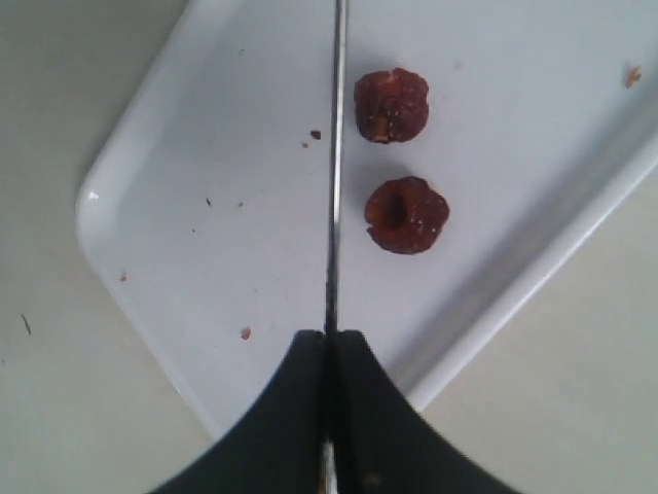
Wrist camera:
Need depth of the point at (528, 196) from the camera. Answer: 16.9 centimetres.
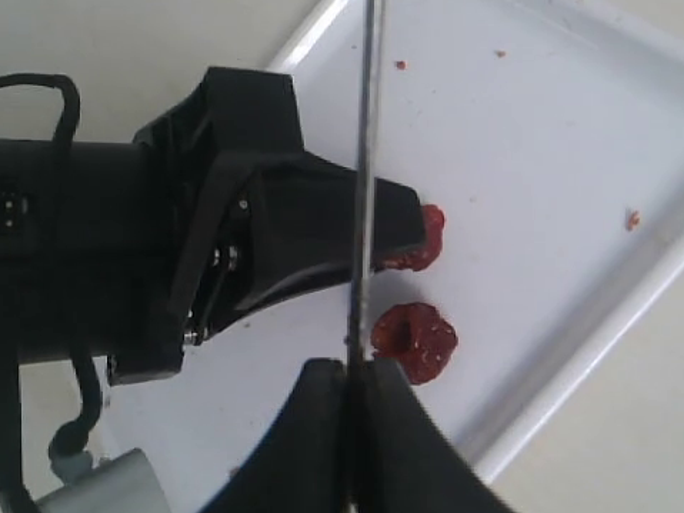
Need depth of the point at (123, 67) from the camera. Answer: 39.1 centimetres.
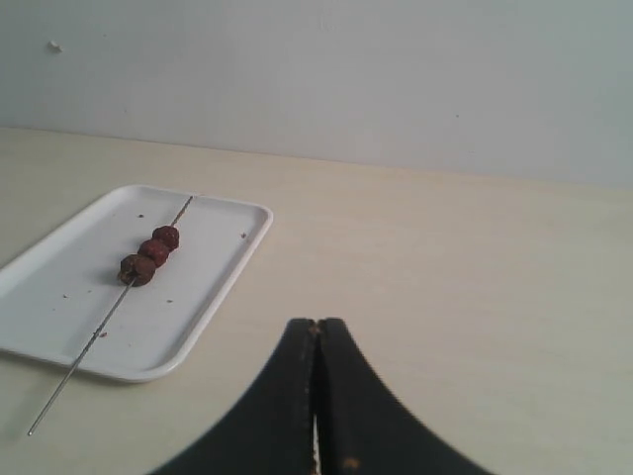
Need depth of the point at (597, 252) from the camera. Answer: 51.2 centimetres.
